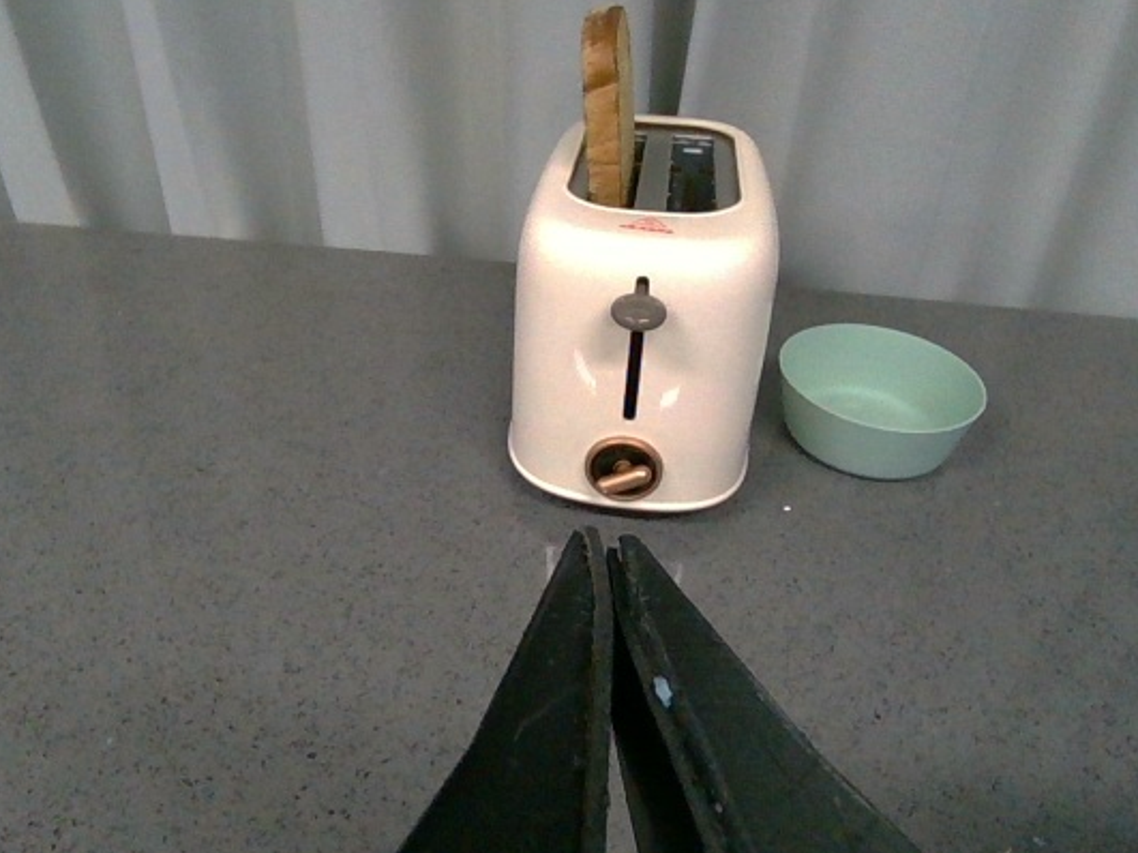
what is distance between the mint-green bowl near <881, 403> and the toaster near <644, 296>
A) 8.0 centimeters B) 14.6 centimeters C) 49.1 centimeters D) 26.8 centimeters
D) 26.8 centimeters
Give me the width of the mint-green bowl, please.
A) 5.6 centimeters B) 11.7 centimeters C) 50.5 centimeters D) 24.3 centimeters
B) 11.7 centimeters
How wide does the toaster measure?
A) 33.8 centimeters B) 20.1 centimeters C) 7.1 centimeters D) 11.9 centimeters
D) 11.9 centimeters
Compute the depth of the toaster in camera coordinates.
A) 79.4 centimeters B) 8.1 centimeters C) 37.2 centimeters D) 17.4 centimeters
C) 37.2 centimeters
